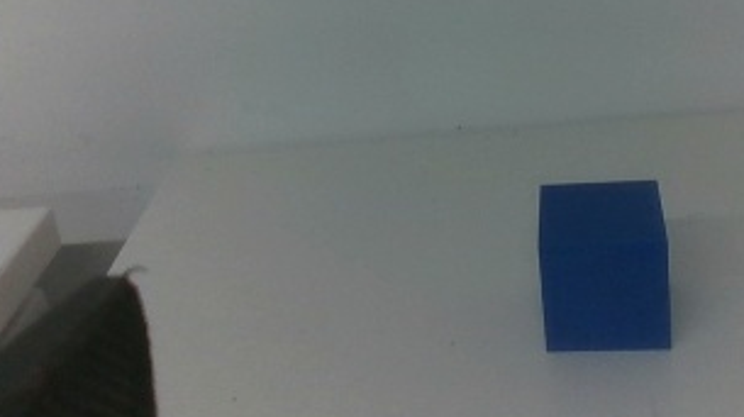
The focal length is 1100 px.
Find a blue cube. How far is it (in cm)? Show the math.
Position in the image: (601, 218)
Edges: (600, 182), (607, 351)
Size in the image = √((607 − 600)² + (351 − 182)²) = 169 px
Physical size ≈ 6.8 cm
Depth = focal length × physical size / size in the image = 1100 × 6.8 / 169 = 44.3 cm
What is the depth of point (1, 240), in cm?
58.2
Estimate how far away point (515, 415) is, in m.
0.419
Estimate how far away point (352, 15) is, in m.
0.626
